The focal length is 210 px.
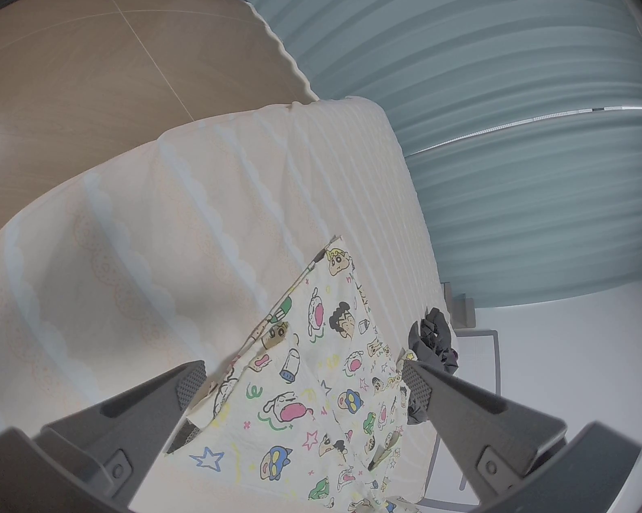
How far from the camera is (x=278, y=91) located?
39.98 inches

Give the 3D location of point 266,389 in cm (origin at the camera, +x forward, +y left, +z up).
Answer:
(16.7, 4.8, -12.1)

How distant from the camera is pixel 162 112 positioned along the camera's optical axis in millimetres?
488

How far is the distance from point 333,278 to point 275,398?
184 mm

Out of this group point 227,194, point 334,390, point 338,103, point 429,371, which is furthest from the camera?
point 338,103

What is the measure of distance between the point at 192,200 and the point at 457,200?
1655 millimetres

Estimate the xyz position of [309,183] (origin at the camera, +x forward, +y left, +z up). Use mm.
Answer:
(306, 17, 109)

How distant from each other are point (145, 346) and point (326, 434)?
0.728 feet

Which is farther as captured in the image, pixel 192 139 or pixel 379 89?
pixel 379 89

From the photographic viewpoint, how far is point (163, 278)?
0.425 ft

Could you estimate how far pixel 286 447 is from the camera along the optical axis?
0.544ft

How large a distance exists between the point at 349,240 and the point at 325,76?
142.1 cm

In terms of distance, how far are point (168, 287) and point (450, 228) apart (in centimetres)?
179.6

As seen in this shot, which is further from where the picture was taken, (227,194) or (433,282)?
(433,282)

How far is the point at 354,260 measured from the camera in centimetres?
37.6

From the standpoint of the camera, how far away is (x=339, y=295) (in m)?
0.311

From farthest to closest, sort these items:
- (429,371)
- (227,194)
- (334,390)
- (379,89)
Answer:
(379,89) > (334,390) > (227,194) > (429,371)

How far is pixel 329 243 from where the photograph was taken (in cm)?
31.8

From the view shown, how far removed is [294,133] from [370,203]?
26.2cm

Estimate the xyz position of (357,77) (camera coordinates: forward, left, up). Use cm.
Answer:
(110.0, -25.3, 114.1)

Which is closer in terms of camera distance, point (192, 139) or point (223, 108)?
point (192, 139)

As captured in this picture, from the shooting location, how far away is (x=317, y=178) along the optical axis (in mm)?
328

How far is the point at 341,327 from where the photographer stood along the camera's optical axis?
11.59 inches
